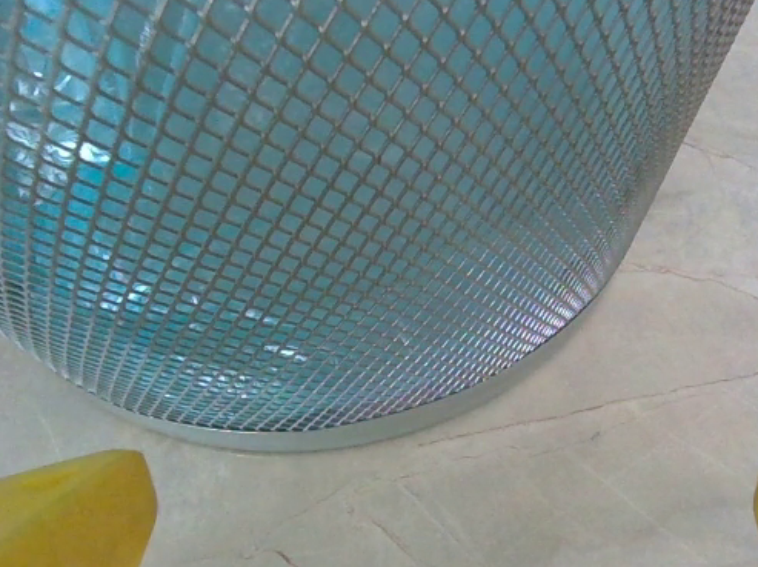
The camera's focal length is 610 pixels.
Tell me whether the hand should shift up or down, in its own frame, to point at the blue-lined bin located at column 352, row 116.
It's up.
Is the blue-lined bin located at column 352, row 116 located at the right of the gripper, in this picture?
no
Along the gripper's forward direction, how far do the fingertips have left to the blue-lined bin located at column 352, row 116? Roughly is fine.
About 1 cm, forward only.
